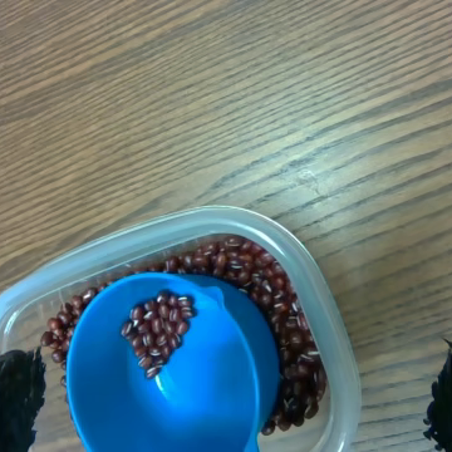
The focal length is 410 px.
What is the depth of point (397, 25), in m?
0.20
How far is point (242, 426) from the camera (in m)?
0.18
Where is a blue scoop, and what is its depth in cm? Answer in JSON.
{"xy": [201, 408], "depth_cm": 19.5}
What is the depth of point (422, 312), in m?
0.20
